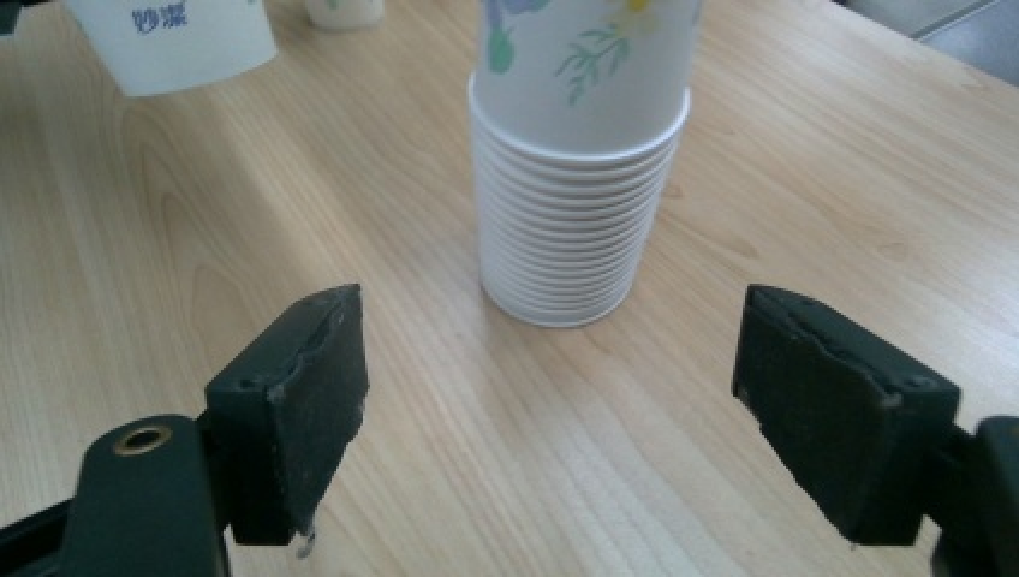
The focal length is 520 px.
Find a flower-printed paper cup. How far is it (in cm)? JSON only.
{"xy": [582, 73], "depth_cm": 13.5}
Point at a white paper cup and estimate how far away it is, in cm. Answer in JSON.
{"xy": [174, 44], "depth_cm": 16.9}
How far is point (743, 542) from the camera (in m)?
0.18
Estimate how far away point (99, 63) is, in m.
0.34
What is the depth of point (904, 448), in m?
0.06
